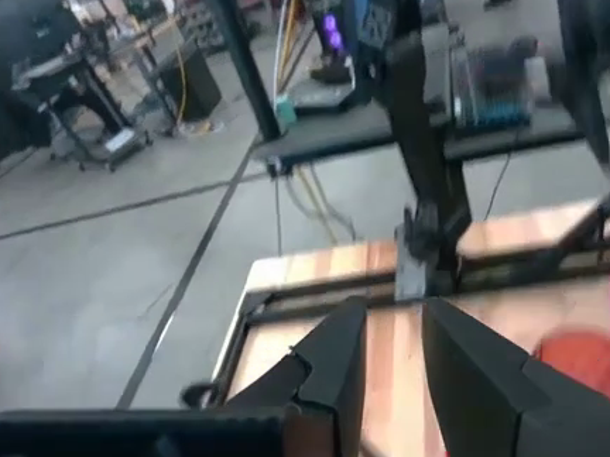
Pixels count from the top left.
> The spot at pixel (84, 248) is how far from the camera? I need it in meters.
Approximately 3.411 meters.
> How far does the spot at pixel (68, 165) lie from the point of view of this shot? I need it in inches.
Approximately 201.0 inches.
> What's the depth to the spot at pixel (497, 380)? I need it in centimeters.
Approximately 6.2 centimeters.
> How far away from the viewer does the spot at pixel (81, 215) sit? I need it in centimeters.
Approximately 389.3 centimeters.
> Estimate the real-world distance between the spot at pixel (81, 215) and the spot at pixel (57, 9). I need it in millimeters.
Approximately 1799 millimeters.
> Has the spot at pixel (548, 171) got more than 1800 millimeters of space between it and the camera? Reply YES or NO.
YES.
